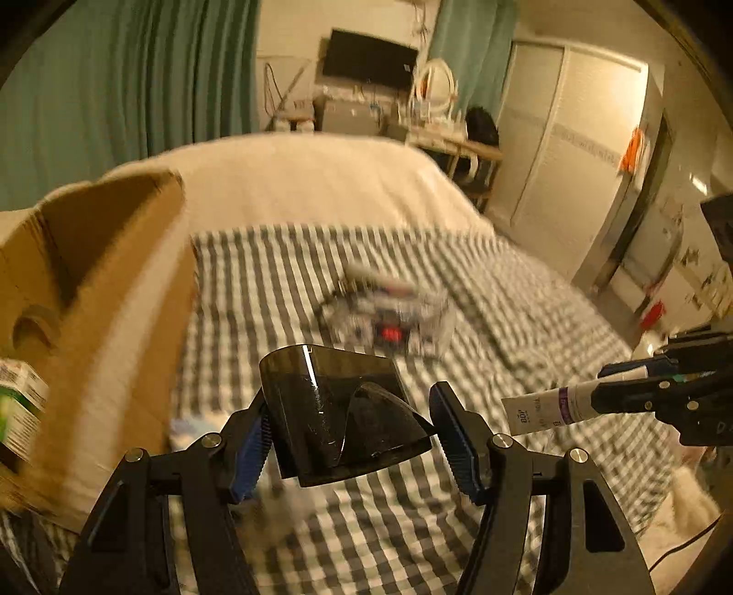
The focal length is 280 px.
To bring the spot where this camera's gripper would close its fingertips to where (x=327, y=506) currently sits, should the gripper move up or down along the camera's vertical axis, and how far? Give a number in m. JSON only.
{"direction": "down", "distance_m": 0.103}

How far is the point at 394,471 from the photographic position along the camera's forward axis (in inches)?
7.47

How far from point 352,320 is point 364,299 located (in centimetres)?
2.3

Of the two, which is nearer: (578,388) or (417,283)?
(578,388)

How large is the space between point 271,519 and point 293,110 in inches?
81.60

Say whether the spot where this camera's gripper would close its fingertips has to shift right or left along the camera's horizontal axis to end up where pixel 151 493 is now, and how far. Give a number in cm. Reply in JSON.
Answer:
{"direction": "left", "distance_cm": 5.4}

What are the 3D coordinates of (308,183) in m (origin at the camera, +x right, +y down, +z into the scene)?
(-0.078, -0.214, 0.425)

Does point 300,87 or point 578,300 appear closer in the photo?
point 578,300

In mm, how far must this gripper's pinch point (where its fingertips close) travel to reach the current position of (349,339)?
137

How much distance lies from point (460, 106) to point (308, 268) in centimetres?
253.1

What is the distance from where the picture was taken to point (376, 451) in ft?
0.280

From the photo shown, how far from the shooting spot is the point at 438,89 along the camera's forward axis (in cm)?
172.2

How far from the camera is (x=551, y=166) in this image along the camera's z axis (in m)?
1.600

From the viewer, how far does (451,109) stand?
6.133 ft

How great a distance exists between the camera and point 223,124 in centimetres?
159.3

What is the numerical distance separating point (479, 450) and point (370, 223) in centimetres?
38.8

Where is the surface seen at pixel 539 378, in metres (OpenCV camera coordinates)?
(0.207, 0.074, 0.263)

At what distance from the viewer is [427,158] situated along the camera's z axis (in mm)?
667

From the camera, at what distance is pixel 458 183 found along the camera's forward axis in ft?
5.580

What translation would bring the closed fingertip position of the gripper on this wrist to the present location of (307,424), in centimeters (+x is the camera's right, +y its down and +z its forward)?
(-1.6, 0.2, -4.3)

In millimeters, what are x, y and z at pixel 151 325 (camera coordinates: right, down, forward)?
(-133, 8, 150)

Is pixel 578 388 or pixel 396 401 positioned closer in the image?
pixel 396 401

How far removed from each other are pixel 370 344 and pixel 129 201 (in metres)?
0.280

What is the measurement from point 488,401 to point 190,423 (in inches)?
10.15

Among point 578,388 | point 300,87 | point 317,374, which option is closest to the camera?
point 317,374

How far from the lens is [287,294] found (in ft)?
0.984

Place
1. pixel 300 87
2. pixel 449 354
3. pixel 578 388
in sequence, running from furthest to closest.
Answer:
pixel 300 87 → pixel 449 354 → pixel 578 388
